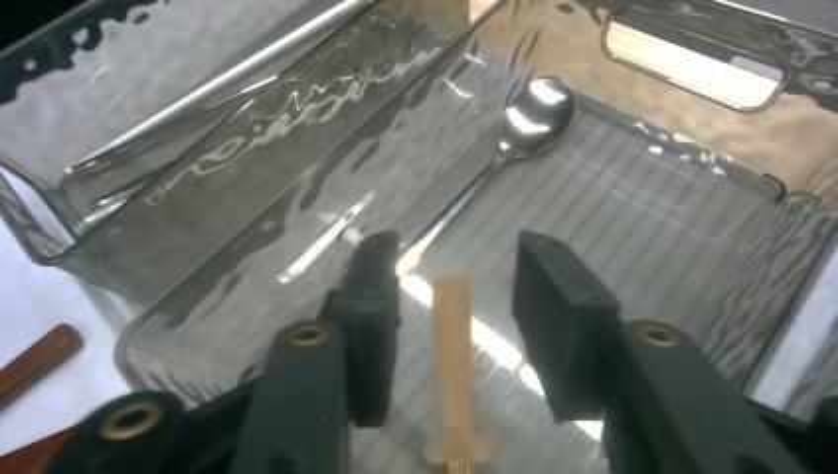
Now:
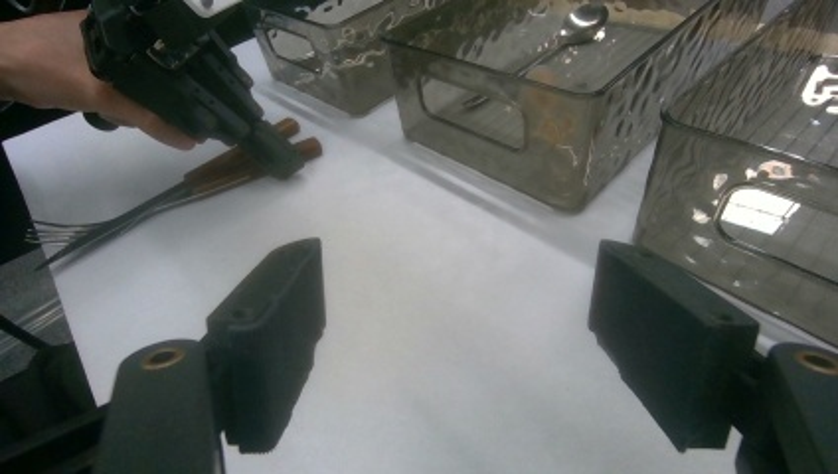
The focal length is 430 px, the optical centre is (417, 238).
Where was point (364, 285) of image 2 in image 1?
out of view
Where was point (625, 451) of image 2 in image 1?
out of view
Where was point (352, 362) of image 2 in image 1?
out of view
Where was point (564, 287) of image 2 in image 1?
out of view
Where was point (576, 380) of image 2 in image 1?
out of view
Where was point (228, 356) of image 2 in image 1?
on the gripper
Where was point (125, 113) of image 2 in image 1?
out of view
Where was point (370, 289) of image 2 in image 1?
out of view
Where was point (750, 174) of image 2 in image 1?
out of view
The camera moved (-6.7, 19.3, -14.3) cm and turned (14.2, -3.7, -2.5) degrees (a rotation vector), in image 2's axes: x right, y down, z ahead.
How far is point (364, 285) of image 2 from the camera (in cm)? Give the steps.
Match in image 1: out of view, so can't triangulate
Depth ≈ 23.4 cm
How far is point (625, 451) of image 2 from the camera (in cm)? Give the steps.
Match in image 1: out of view, so can't triangulate
Depth ≈ 16.0 cm
